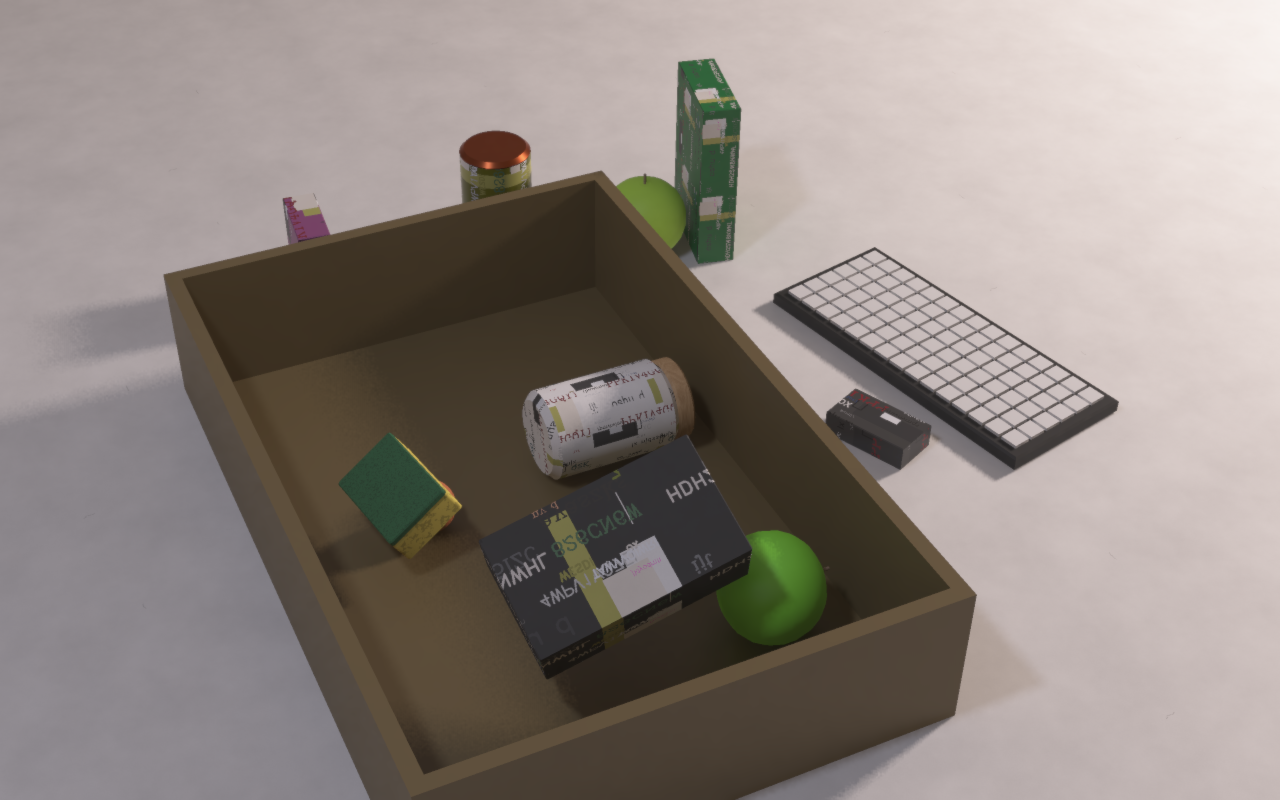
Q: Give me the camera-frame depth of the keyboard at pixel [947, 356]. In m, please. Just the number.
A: 1.56
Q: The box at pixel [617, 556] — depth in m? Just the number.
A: 1.20
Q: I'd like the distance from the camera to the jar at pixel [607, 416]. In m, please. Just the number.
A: 1.41
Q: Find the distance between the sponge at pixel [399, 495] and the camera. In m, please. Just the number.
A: 1.34
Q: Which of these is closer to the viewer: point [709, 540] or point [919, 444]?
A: point [709, 540]
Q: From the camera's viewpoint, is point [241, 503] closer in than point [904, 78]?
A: Yes.
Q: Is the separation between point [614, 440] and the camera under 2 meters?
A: Yes.
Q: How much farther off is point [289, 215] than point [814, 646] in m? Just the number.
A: 0.45
